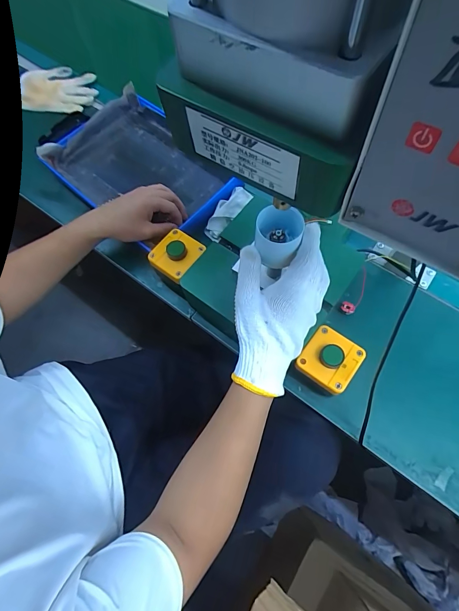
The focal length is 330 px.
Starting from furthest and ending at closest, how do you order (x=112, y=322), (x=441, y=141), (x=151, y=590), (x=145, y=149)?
(x=112, y=322)
(x=145, y=149)
(x=151, y=590)
(x=441, y=141)

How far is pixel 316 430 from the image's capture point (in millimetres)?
450

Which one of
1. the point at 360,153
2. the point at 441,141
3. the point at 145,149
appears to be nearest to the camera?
the point at 441,141

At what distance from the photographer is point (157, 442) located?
1.847 ft

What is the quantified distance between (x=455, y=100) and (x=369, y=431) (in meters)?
0.408

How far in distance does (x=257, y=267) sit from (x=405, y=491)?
107.4 centimetres

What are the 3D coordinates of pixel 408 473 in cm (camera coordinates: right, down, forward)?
(22.4, 21.1, 41.7)

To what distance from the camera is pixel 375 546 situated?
0.964 m

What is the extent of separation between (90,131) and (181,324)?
31.52 inches

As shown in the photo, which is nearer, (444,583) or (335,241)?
(335,241)

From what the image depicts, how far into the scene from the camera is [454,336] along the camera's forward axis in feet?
1.581

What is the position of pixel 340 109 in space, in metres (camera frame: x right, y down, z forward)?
(0.052, -0.093, 0.157)

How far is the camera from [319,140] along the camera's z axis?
17.1cm

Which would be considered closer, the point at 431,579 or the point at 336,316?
the point at 336,316

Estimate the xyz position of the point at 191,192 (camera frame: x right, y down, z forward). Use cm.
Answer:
(-6.9, -20.5, 60.0)

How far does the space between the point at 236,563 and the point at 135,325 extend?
35.39 inches

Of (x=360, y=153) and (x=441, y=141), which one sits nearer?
(x=441, y=141)

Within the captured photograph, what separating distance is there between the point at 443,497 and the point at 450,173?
0.426m

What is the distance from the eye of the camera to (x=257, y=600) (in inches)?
14.08

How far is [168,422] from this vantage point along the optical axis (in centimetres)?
57.6

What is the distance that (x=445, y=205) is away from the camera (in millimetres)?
161

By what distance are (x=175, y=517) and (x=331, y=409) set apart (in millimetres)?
235

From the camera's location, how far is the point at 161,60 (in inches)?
40.11
